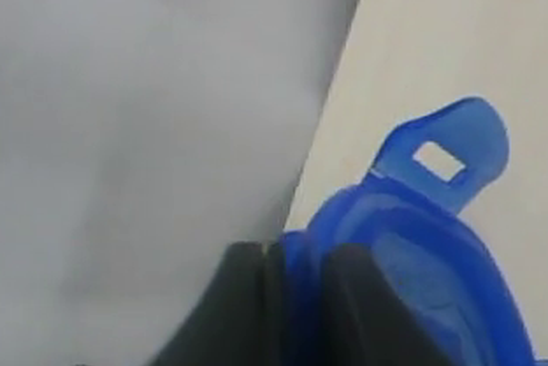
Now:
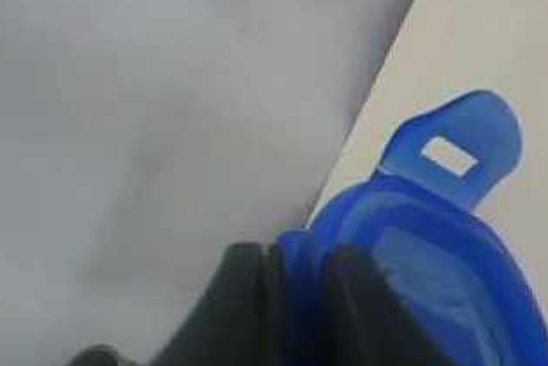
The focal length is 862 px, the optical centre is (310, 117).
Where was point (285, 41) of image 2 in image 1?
[243, 23]
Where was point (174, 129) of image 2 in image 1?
[138, 130]
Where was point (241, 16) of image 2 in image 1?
[192, 3]
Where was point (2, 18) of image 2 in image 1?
out of view
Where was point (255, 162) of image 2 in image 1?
[229, 154]
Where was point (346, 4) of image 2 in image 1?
out of view
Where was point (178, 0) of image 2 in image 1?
out of view
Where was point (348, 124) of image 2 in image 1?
[322, 101]
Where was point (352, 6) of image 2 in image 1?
out of view
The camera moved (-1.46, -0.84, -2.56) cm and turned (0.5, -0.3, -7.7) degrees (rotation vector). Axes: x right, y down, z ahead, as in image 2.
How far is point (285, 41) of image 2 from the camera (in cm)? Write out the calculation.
Same point in image 1: (243, 23)
Lens distortion: small
Corrected for the turn = (243, 23) rotated by (-0.5, 0.3, 7.7) degrees = (260, 23)
Shift in x = 260 - 285 = -25 px
Pixels from centre = 260 - 310 = -50 px
Depth = (focal length × move right - pixels from centre × move ahead) / shift = (862 × (-1.46) - (-50) × (-2.56)) / (-25) = (-1258.52 - 128) / (-25) = -1386.52 / (-25) = 55.5 cm
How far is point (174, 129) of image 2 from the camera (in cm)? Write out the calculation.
Same point in image 1: (138, 130)
Lens distortion: small
Corrected for the turn = (138, 130) rotated by (-0.5, 0.3, 7.7) degrees = (142, 115)
Shift in x = 142 - 174 = -32 px
Pixels from centre = 142 - 310 = -168 px
Depth = (focal length × move right - pixels from centre × move ahead) / shift = (862 × (-1.46) - (-168) × (-2.56)) / (-32) = (-1258.52 - 430.08) / (-32) = -1688.6 / (-32) = 52.8 cm
